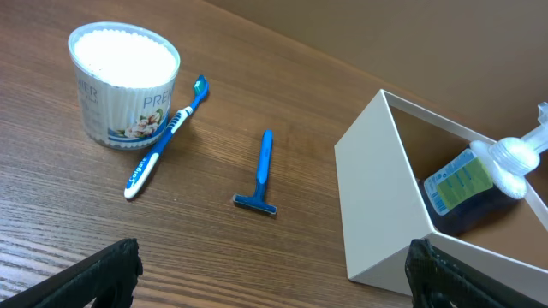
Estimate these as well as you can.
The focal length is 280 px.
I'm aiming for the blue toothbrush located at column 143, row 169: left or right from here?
Left
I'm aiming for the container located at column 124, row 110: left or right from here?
Left
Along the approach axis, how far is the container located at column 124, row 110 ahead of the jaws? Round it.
14 cm
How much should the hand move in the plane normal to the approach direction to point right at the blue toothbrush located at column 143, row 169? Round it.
Left: 11 cm; down: 5 cm
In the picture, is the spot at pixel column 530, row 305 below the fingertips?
Yes
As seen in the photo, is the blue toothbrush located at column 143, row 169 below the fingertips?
No
